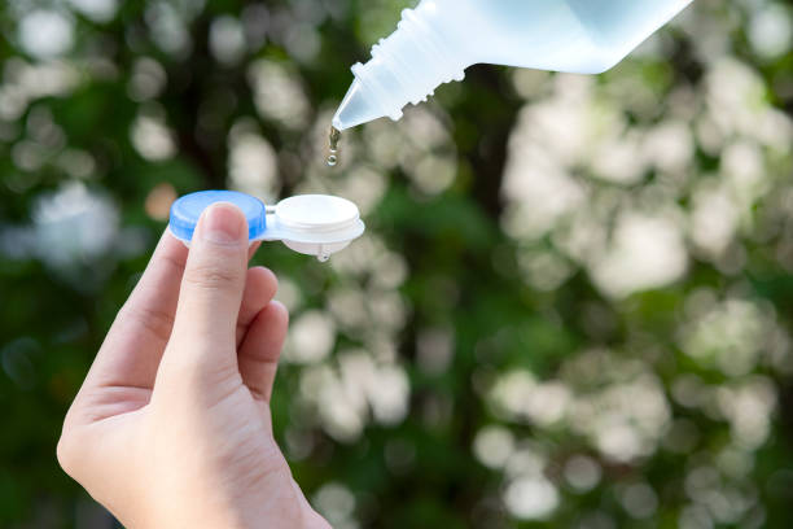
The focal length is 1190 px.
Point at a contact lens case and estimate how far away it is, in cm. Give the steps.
Location: (277, 219)
Endpoints: (171, 209), (363, 227)
Apparent size = √((363 − 171)² + (227 − 209)²) = 193 px
Physical size ≈ 6.3 cm
Depth = focal length × physical size / apparent size = 1190 × 6.3 / 193 = 38.8 cm
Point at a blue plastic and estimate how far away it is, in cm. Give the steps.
Location: (206, 199)
Endpoints: (171, 214), (266, 210)
Apparent size = √((266 − 171)² + (214 − 210)²) = 95 px
Physical size ≈ 3.1 cm
Depth = focal length × physical size / apparent size = 1190 × 3.1 / 95 = 38.8 cm
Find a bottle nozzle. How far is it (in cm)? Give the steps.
Location: (355, 109)
Endpoints: (334, 127), (369, 96)
Apparent size = √((369 − 334)² + (127 − 96)²) = 47 px
Physical size ≈ 1.5 cm
Depth = focal length × physical size / apparent size = 1190 × 1.5 / 47 = 38.0 cm
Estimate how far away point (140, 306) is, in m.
0.432
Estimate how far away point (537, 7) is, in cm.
36.1
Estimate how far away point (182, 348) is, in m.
0.365
